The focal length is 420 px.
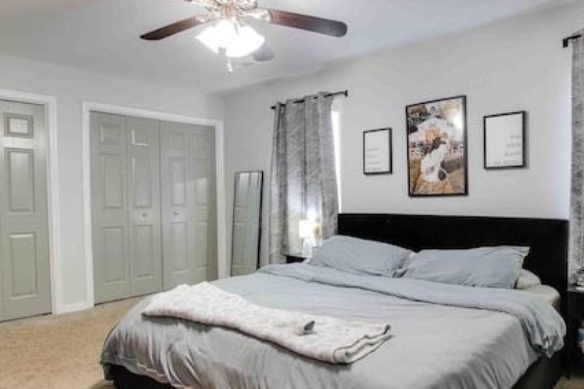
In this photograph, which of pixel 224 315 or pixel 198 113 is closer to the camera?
pixel 224 315

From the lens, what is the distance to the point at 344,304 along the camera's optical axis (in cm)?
230

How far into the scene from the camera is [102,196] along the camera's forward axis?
4.66m

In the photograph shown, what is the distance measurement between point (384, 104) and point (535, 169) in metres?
1.43

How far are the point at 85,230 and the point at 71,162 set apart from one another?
0.69m

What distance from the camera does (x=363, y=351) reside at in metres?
1.52

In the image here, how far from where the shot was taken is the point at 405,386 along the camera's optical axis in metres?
1.28

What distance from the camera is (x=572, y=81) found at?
2600mm

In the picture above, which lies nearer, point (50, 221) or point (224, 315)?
point (224, 315)

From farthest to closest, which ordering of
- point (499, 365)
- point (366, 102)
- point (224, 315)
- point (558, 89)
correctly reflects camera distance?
1. point (366, 102)
2. point (558, 89)
3. point (224, 315)
4. point (499, 365)

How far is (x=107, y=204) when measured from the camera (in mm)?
4693

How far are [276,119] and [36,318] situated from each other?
2980 millimetres

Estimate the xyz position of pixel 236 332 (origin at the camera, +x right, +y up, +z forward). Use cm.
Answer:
(-23, -60, 187)

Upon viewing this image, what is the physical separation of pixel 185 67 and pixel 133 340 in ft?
9.52

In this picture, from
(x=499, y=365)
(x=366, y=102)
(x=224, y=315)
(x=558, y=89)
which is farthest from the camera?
(x=366, y=102)

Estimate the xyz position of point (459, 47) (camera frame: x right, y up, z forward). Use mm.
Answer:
(1330, 1162, 3237)

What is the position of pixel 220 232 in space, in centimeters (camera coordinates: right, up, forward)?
(-88, -48, 545)

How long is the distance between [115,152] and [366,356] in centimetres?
402

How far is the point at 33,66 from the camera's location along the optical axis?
4339mm

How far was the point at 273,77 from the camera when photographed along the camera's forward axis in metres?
4.63

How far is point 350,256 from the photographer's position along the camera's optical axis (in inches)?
130

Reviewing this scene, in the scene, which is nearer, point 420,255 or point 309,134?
point 420,255

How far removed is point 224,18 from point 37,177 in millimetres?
3019
